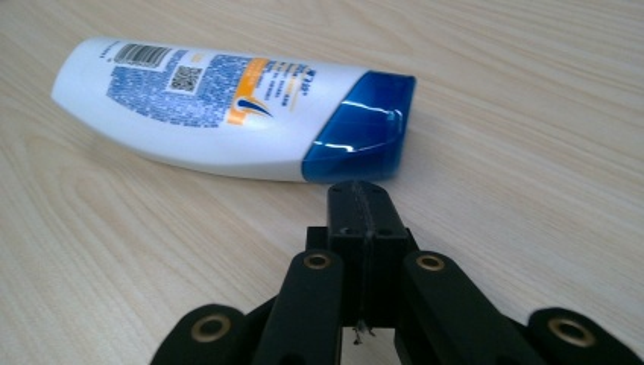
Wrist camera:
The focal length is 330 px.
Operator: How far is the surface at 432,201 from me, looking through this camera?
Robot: 0.144 metres.
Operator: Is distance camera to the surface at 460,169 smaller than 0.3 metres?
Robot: yes
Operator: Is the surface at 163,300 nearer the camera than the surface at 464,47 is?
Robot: yes
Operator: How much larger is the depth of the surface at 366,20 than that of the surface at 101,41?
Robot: By about 0.049 metres.
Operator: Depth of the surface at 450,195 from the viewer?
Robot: 0.144 metres.
